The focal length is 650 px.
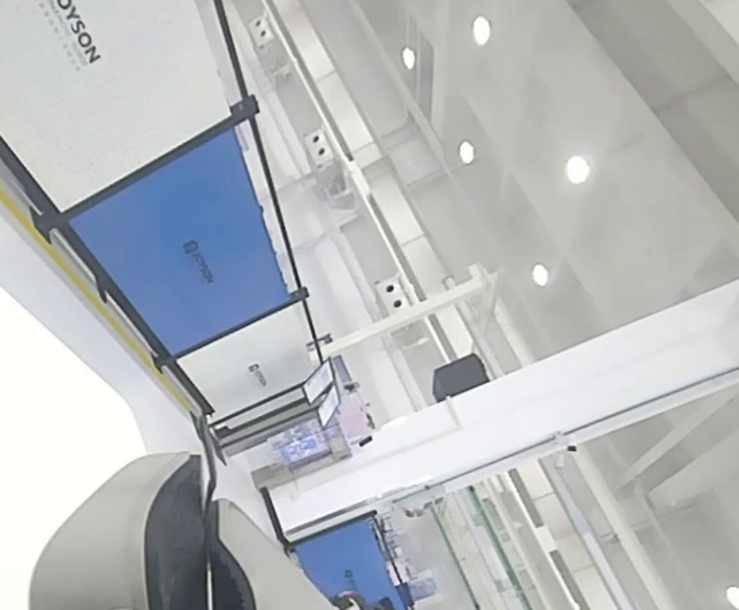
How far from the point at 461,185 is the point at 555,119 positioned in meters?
0.928

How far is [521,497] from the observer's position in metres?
5.288

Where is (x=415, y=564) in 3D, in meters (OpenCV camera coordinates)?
(0.438, 2.077, 4.849)

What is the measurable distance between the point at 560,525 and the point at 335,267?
2786 millimetres

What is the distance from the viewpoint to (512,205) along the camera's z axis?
17.865 feet

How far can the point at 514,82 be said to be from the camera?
5.269 meters

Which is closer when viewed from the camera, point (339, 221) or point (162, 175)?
point (162, 175)

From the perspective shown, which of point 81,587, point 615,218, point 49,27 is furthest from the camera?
point 615,218

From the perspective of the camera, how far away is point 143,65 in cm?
244.4

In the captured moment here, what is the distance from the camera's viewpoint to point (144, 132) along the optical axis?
2.596 metres

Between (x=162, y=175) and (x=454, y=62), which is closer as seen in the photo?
(x=162, y=175)

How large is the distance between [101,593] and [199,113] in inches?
109.08

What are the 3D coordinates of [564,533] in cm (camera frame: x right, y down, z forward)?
(157.9, 183.5, 511.5)

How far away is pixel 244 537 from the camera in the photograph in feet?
0.365

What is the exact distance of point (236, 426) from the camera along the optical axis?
13.291 ft

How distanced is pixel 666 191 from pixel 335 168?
7.896ft

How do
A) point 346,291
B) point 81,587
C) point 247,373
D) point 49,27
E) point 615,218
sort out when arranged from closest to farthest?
point 81,587 → point 49,27 → point 247,373 → point 615,218 → point 346,291

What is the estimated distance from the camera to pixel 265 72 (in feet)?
19.062

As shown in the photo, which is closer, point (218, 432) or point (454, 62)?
point (218, 432)

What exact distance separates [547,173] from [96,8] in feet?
11.629

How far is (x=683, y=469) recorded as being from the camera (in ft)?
15.402

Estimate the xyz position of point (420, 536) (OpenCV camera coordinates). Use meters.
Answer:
(0.483, 1.897, 5.040)

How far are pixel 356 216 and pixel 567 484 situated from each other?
275.9 cm
